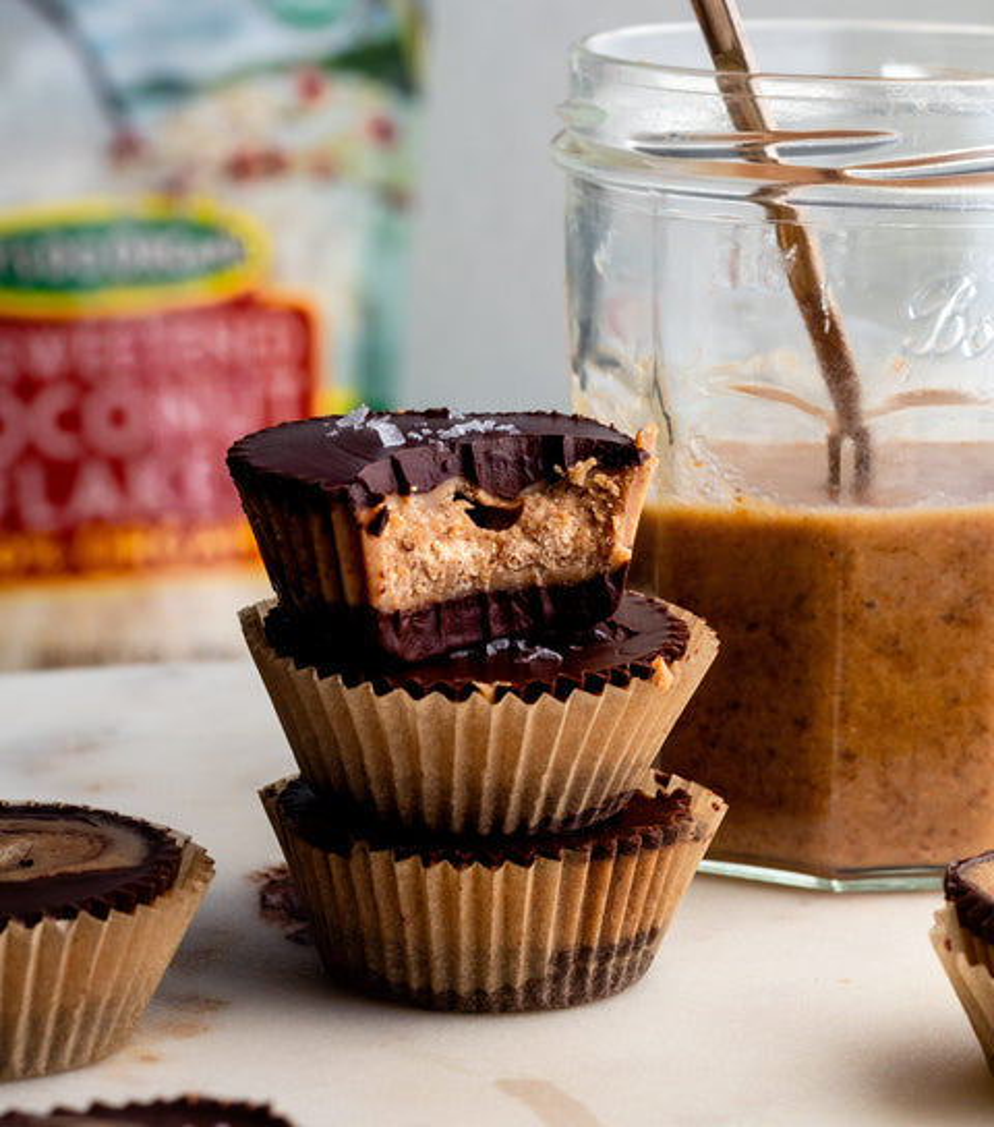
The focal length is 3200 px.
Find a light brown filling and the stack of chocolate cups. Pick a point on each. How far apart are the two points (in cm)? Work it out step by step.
Light brown filling: at (502, 537), depth: about 46.1 cm
Stack of chocolate cups: at (473, 703), depth: about 44.7 cm
Difference in the image plane: about 2.4 cm
Depth difference = 46.1 - 44.7 = 1.4 cm
Distance = sqrt(difference in the image plane^2 + depth difference^2) = sqrt(2.4^2 + 1.4^2) = 2.8 cm
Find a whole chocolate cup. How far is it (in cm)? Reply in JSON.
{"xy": [493, 726], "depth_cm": 45.0}
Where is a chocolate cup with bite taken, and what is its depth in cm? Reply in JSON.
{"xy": [444, 525], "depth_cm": 45.4}
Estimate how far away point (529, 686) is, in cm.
45.0
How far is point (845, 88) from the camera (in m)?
0.497
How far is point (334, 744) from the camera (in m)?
0.462
